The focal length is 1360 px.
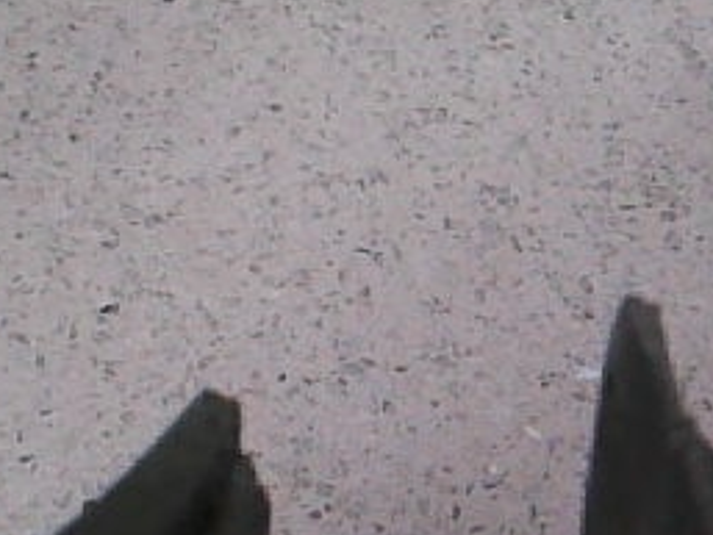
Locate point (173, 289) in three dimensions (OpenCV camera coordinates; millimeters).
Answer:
(-39, 5, 295)

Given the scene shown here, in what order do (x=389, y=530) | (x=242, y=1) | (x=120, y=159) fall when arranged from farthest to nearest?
(x=242, y=1), (x=120, y=159), (x=389, y=530)

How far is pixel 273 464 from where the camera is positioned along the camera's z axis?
0.28 meters

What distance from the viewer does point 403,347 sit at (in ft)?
0.96

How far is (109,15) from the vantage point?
0.33m

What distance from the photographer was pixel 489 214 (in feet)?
1.01

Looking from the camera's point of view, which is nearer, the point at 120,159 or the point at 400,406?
the point at 400,406

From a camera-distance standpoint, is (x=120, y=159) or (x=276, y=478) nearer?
(x=276, y=478)

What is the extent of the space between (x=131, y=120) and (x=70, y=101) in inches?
0.58

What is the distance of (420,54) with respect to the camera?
0.33 meters

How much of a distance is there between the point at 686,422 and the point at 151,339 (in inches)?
7.61

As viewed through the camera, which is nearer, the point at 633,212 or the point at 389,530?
the point at 389,530

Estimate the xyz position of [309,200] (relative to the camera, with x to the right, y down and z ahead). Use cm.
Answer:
(-1.1, -1.5, 30.7)

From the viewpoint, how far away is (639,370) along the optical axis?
12.4 centimetres

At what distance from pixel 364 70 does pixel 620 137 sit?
6.3cm

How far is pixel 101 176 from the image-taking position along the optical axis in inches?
12.10

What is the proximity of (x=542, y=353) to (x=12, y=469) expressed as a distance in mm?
110

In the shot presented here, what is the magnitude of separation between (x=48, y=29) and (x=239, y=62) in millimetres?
45

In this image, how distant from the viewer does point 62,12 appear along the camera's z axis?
327 millimetres

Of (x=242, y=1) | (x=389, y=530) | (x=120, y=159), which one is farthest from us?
(x=242, y=1)

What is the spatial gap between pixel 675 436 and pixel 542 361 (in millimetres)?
184

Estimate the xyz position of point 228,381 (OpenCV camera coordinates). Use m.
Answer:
(-0.026, 0.023, 0.287)

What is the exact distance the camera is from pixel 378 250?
0.990 ft
